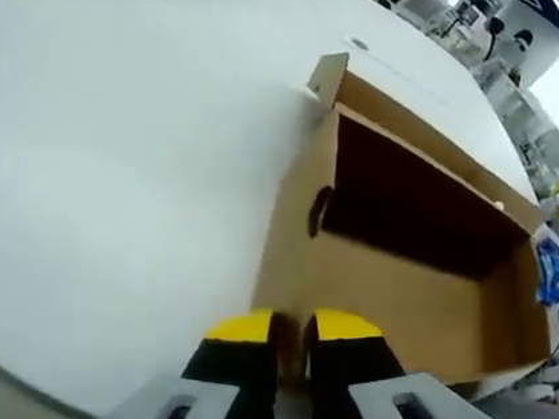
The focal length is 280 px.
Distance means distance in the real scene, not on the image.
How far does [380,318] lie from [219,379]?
0.162 m

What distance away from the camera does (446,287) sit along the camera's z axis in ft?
0.771

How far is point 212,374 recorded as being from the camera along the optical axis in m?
0.070

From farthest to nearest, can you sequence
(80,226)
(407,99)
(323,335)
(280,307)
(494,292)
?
(407,99), (494,292), (80,226), (280,307), (323,335)

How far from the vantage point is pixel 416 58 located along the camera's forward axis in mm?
614

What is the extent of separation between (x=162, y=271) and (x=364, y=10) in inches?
34.10

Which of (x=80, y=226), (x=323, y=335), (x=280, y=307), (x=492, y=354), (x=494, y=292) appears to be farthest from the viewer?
(x=494, y=292)

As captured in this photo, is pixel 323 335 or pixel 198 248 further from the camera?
pixel 198 248

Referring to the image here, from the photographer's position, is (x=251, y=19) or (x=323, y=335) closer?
(x=323, y=335)

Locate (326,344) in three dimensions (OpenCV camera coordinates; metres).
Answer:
(0.015, 0.045, 0.084)

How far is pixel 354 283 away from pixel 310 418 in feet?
0.356

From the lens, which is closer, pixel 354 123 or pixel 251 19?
pixel 354 123

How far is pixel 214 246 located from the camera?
0.192 m

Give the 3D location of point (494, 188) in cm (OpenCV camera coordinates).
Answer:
(29.6, -2.2, 30.6)

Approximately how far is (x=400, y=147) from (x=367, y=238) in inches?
3.15

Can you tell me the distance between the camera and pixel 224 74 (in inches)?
10.91

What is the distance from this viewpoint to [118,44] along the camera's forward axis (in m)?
0.238

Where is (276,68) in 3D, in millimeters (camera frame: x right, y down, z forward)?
(-5, -174, 319)

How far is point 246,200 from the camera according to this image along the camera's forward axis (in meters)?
0.219

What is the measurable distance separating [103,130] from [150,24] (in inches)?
7.32

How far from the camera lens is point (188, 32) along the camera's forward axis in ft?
0.956

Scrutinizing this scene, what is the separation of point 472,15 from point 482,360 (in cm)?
399.2

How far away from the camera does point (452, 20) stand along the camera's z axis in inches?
100.96
